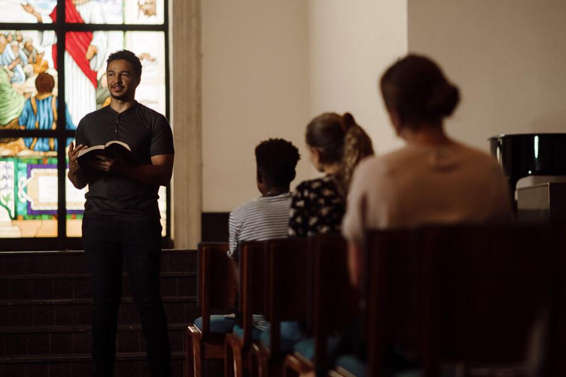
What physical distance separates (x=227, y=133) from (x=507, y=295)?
11.1 metres

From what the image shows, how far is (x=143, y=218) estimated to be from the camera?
6503 mm

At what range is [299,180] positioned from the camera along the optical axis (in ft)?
46.0

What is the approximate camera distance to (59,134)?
1386cm

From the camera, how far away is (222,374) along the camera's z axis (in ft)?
29.4

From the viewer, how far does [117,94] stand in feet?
21.8

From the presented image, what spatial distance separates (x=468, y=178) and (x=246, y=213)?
2619mm

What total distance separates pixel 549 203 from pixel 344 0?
4.39 m

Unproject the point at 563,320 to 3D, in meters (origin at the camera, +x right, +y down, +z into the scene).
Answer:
(0.55, 0.26, 2.72)

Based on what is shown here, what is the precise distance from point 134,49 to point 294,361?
10.0 metres

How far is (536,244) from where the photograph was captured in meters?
2.72

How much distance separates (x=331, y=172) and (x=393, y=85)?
64.3 inches

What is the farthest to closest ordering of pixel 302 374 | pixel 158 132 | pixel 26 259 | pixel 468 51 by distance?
1. pixel 26 259
2. pixel 468 51
3. pixel 158 132
4. pixel 302 374

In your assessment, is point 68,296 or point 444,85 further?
point 68,296

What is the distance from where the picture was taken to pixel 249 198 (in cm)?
1366

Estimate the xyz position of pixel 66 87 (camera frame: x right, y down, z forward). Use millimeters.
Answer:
(-2153, -1009, 13811)

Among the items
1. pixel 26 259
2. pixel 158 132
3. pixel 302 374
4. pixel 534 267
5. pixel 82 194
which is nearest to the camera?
pixel 534 267

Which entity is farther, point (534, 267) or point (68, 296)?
point (68, 296)

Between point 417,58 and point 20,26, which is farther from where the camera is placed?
point 20,26

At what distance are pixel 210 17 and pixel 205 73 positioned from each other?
573 millimetres

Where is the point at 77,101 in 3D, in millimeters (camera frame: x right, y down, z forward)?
(-2050, -867, 13837)

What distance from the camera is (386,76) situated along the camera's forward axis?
3.49 metres

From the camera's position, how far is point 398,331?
304 cm
